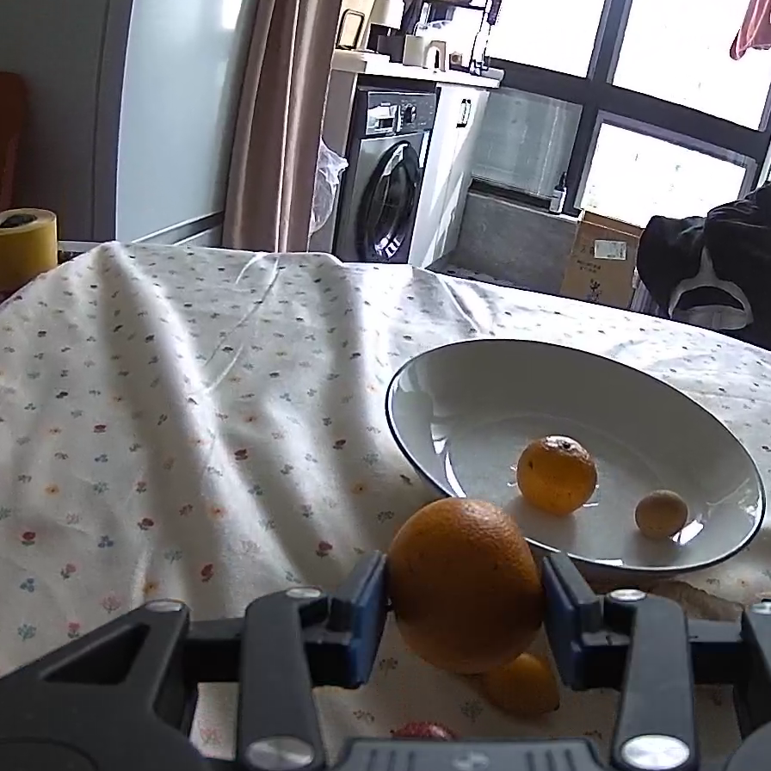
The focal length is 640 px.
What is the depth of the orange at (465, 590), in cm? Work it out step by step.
Real size: about 3.8 cm
Edges: (439, 500), (489, 669)
Size in the image = sqrt((489 - 439)^2 + (669 - 500)^2) = 176 px
Distance from the camera = focal length * real size / size in the image = 640 * 3.8 / 176 = 13.8 cm
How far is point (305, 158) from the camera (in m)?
1.269
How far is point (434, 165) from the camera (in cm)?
224.8
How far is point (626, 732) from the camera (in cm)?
6.3
